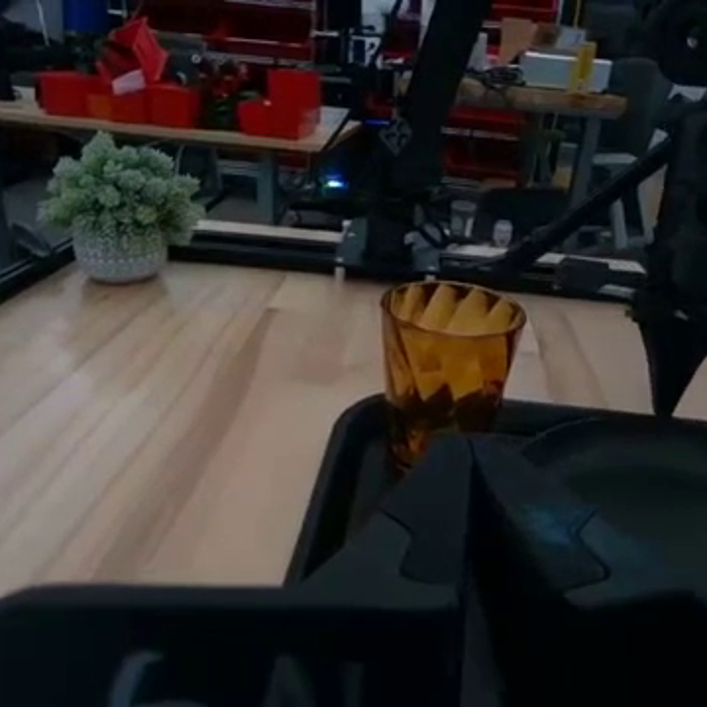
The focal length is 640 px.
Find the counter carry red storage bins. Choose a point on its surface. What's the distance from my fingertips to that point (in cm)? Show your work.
Where the fingertips would meet: pixel (475, 471), depth ≈ 11.0 cm
Counter carry red storage bins: pixel (187, 95), depth ≈ 238.3 cm
Ahead = object depth − fingertip depth = 238.3 − 11.0 = 227.3 cm
Right of the fingertips ≈ -87.4 cm
Down from the fingertips ≈ -101.6 cm
Total distance = √(ahead² + right² + down²) = √(227.3² + (-87.4)² + (-101.6)²) = 263.9 cm
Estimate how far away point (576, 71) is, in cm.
222.0
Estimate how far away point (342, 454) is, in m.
0.42
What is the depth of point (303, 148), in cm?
233.2
